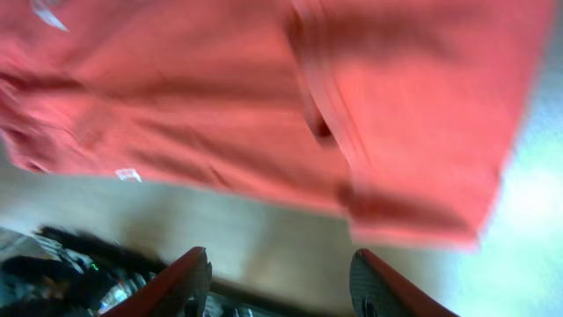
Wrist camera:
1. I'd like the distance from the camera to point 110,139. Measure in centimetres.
30.9 centimetres
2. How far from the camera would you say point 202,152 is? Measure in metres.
0.284 metres
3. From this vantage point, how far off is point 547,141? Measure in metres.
0.172 metres
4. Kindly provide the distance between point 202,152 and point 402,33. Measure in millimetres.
201 millimetres
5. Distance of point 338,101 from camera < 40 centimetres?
yes
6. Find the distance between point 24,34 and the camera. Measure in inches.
9.8 inches
